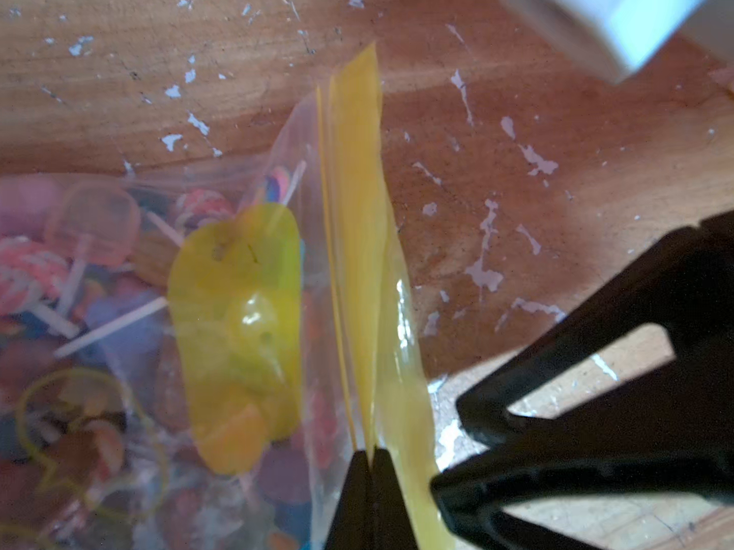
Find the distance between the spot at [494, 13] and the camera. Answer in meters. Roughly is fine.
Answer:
0.15 meters
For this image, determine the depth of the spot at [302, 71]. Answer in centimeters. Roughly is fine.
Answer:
13 centimeters
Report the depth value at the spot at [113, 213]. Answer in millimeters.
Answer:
116 millimeters
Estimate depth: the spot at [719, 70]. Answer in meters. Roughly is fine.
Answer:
0.18 meters
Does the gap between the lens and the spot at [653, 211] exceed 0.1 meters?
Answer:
yes
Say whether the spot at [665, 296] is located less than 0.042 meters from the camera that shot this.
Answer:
no
